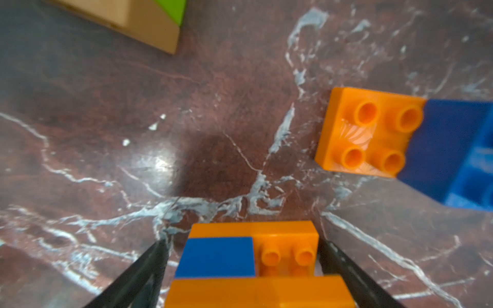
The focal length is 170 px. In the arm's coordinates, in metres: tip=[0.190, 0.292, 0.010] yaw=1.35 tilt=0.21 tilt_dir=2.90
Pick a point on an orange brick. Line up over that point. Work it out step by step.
Orange brick: at (372, 121)
Spot straight below the gripper: (243, 246)
Offset right in the picture ≈ 0.046 m
Offset up in the picture ≈ 0.068 m
Picture right, in the arm's axes = (cos(yaw), sin(yaw)) = (cos(1.35), sin(1.35)) = (0.219, 0.976)
Picture up, in the arm's axes = (-sin(yaw), cos(yaw)) = (-0.976, 0.219)
Move = offset right × picture right + offset up × picture up = 0.046 × (0.219, 0.976) + 0.068 × (-0.976, 0.219) = (-0.056, 0.060) m
Goal = tip + move = (0.190, 0.292) + (-0.056, 0.060) = (0.134, 0.352) m
Length of the move = √((-0.056)² + 0.060²) = 0.082 m
Lined up before moving (within 0.02 m)? 0.082 ≥ 0.02, so no
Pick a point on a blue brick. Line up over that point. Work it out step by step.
Blue brick: at (213, 257)
Spot straight below the gripper: (243, 246)
Offset right in the picture ≈ -0.013 m
Offset up in the picture ≈ 0.015 m, ignoring height (the point only appears below the landing spot because of the viewpoint)
Picture right, in the arm's axes = (cos(yaw), sin(yaw)) = (cos(1.35), sin(1.35)) = (0.219, 0.976)
Picture up, in the arm's axes = (-sin(yaw), cos(yaw)) = (-0.976, 0.219)
Move = offset right × picture right + offset up × picture up = -0.013 × (0.219, 0.976) + 0.015 × (-0.976, 0.219) = (-0.017, -0.009) m
Goal = tip + move = (0.190, 0.292) + (-0.017, -0.009) = (0.173, 0.283) m
Length of the move = √((-0.017)² + (-0.009)²) = 0.019 m
Lined up before moving (within 0.02 m)? 0.019 < 0.02, so yes
